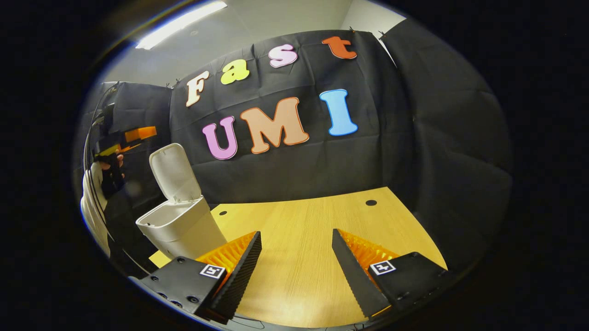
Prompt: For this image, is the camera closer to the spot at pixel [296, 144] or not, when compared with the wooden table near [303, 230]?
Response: No.

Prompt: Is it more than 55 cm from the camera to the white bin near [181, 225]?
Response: No.

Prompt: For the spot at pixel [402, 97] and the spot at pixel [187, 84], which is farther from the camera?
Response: spot at pixel [187, 84]

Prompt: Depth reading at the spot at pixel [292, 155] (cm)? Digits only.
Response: 82.2

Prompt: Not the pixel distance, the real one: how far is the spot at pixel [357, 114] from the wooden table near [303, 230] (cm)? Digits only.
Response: 70.7

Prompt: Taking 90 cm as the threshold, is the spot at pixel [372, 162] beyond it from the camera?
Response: No.

